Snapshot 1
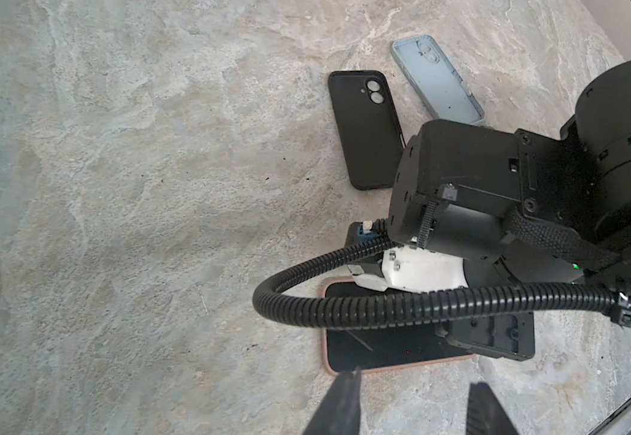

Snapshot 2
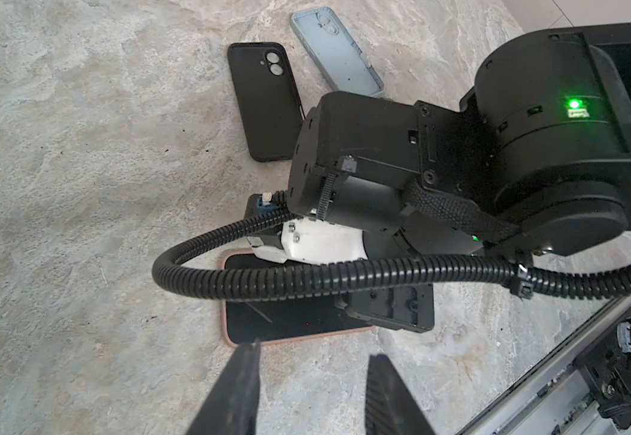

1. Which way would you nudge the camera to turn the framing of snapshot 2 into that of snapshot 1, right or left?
left
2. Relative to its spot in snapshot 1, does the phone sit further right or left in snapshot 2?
left
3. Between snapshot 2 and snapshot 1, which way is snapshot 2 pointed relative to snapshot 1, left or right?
right
